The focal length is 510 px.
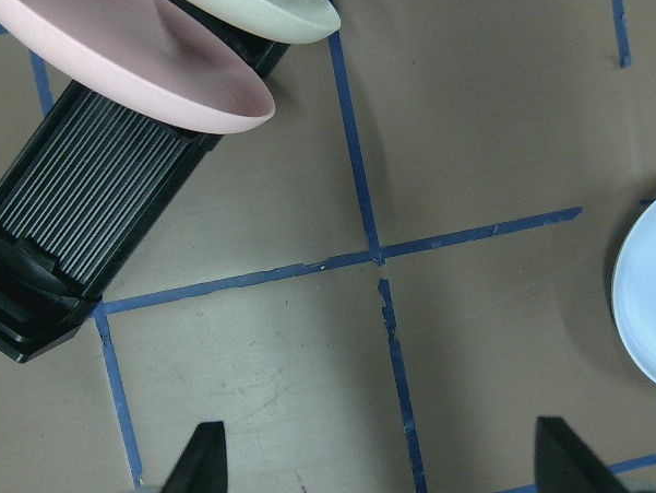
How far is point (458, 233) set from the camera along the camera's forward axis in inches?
17.24

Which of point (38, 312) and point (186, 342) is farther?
point (186, 342)

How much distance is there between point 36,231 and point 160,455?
0.709 ft

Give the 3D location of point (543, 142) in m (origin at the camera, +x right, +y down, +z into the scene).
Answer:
(0.186, -0.090, 0.435)

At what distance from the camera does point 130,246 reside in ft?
1.388

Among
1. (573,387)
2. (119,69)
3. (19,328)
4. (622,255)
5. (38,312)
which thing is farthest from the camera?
(573,387)

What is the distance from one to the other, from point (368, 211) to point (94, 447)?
31.2 centimetres

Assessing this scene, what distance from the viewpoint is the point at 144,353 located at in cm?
43.5

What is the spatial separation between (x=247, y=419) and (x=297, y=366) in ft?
0.209

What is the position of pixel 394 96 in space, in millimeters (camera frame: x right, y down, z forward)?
(56, -126, 427)

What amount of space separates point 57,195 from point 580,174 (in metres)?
0.439

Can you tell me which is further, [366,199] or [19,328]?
[366,199]

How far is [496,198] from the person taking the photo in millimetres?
437

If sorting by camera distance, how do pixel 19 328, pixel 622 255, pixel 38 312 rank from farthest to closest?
pixel 622 255 > pixel 38 312 > pixel 19 328

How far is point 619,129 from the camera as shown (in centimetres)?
43.7

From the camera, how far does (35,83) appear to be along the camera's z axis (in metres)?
0.414

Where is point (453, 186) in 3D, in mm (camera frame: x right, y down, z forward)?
(108, -52, 435)

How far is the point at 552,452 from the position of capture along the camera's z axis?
0.435 feet

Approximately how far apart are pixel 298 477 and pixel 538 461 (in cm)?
34.8

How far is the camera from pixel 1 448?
1.428 ft

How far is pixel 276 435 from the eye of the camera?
445mm

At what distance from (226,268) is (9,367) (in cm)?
20.1
